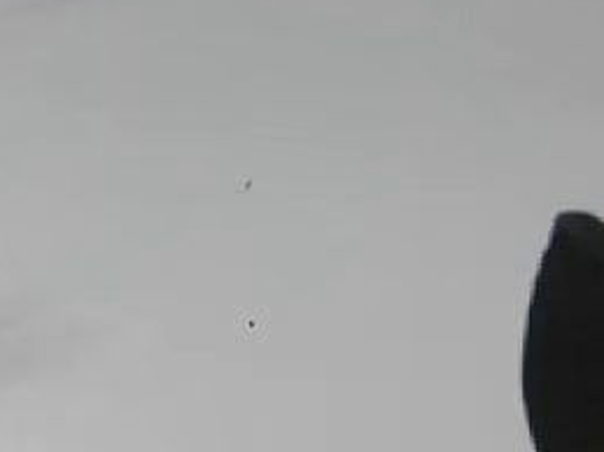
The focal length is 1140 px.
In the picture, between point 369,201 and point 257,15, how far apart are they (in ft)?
0.32

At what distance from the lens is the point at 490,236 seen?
0.39 m

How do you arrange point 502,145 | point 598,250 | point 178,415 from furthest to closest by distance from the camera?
1. point 502,145
2. point 178,415
3. point 598,250

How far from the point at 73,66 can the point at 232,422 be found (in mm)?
154

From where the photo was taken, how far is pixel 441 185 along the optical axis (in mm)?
398

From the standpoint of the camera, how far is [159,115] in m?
0.41

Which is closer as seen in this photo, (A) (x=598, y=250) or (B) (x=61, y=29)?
(A) (x=598, y=250)

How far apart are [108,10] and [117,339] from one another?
14.2 centimetres

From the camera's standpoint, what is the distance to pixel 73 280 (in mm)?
379

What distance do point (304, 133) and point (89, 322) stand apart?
10.2cm

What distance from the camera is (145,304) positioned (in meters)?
0.38

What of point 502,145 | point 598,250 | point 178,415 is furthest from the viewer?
point 502,145

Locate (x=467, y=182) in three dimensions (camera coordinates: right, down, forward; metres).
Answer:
(0.057, -0.015, 0.398)

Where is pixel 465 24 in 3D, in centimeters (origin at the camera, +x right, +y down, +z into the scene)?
(6.3, -7.7, 43.7)

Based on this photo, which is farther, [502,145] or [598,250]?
[502,145]

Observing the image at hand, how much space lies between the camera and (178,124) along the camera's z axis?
0.41 metres

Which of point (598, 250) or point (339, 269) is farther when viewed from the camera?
point (339, 269)

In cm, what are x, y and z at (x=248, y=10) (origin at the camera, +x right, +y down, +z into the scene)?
(-2.1, -8.4, 44.2)

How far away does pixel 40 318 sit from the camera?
37.3 cm

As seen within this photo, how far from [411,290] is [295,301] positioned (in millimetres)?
38

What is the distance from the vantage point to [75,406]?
357mm

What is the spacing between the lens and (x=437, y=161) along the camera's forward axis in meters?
0.40
